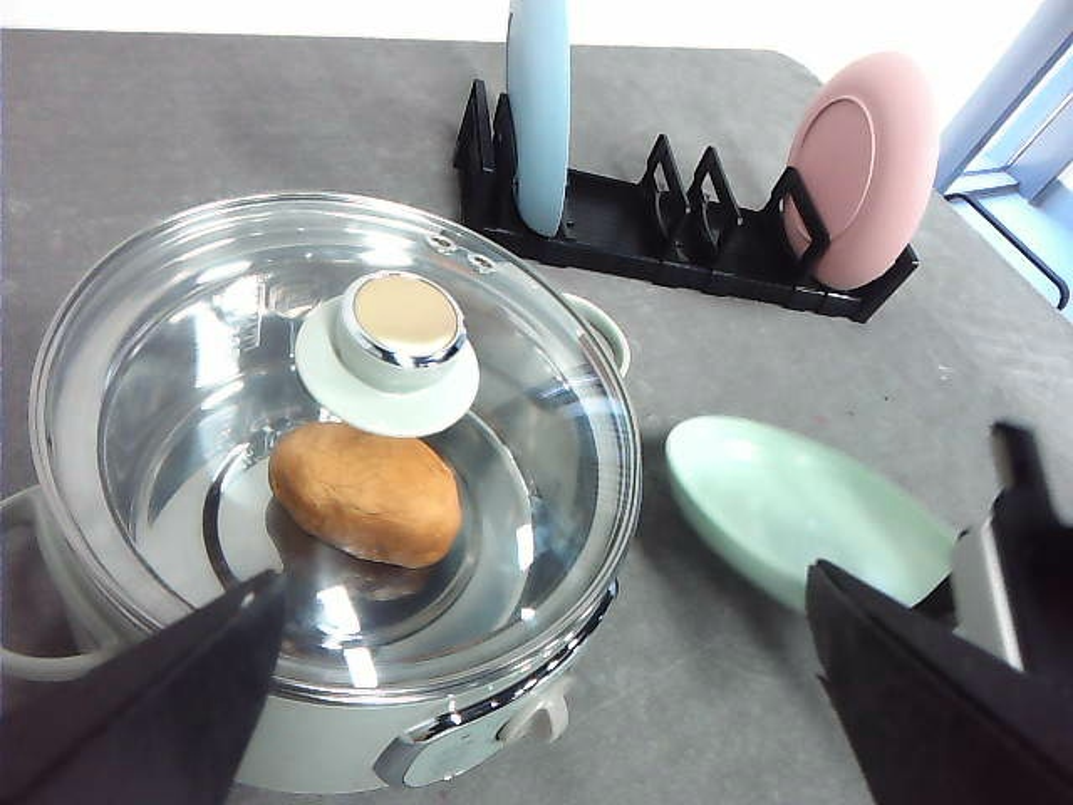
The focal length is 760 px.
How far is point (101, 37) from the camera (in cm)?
63.3
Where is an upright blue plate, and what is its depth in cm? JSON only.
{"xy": [540, 101], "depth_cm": 50.8}
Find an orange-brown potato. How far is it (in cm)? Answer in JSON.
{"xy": [364, 490], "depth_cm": 34.2}
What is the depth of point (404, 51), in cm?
77.7
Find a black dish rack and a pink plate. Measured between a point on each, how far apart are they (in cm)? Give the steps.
Black dish rack: pixel (671, 235), depth ~ 66.9 cm
Pink plate: pixel (862, 161), depth ~ 62.9 cm
Gap across the image ~ 15.9 cm
Depth gap = 66.9 - 62.9 = 4.0 cm
Straight-line distance = sqrt(gap across the image**2 + depth gap**2) = sqrt(15.9**2 + 4.0**2) = 16.4 cm
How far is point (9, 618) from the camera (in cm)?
35.6
